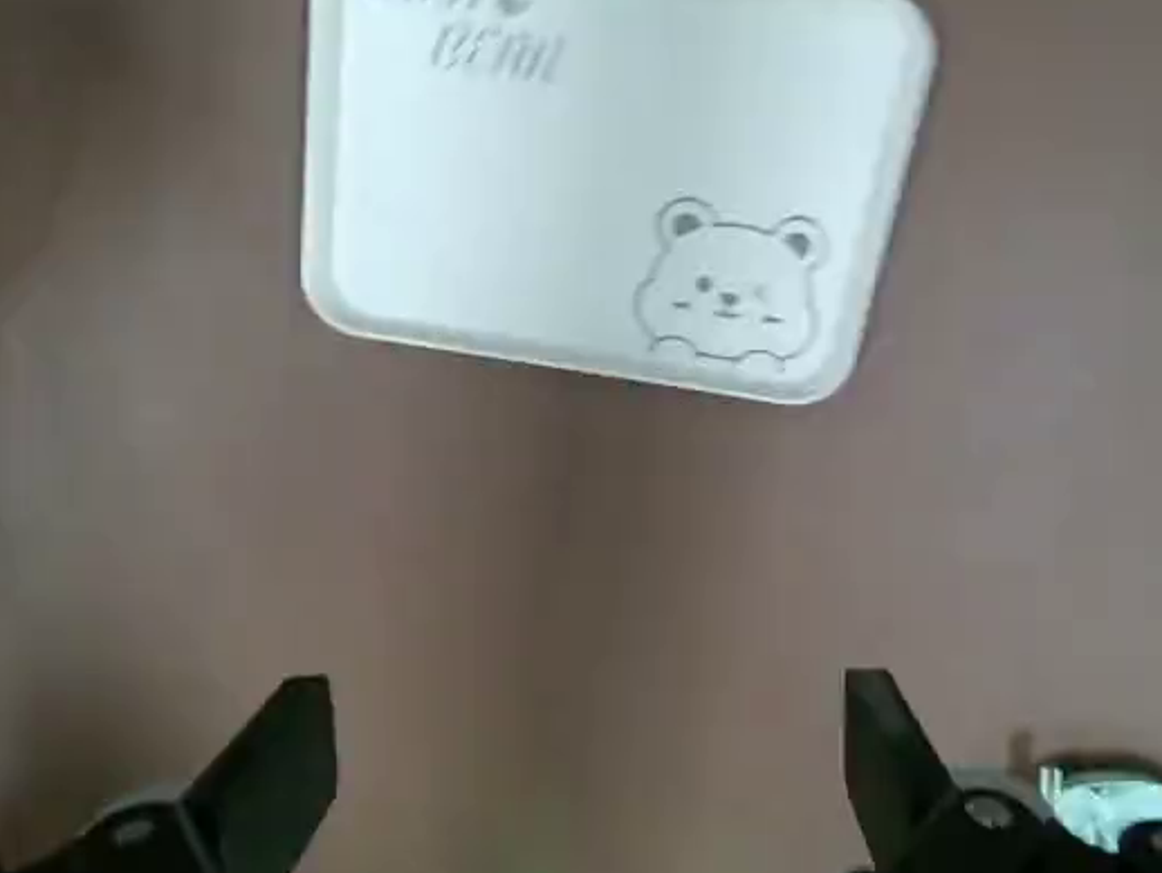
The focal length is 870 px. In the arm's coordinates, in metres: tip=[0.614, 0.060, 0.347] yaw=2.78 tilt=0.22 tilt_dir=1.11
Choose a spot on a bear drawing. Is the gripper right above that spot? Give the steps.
Bear drawing: at (723, 295)
Going straight down, the gripper lands at: (643, 266)
Gap right in the image ≈ 0.045 m
Gap up in the image ≈ -0.016 m
Image right, in the arm's axes = (cos(yaw), sin(yaw)) = (cos(2.78), sin(2.78)) = (-0.935, 0.354)
Image up, in the arm's axes = (-sin(yaw), cos(yaw)) = (-0.354, -0.935)
Move = gap right · image right + gap up · image up = 0.045 · (-0.935, 0.354) + (-0.016) · (-0.354, -0.935) = (-0.036, 0.031) m
New position = tip + move = (0.614, 0.060) + (-0.036, 0.031) = (0.578, 0.091) m
Distance to move = √((-0.036)² + 0.031²) = 0.048 m
Lined up (within 0.02 m)? 0.048 ≥ 0.02, so no
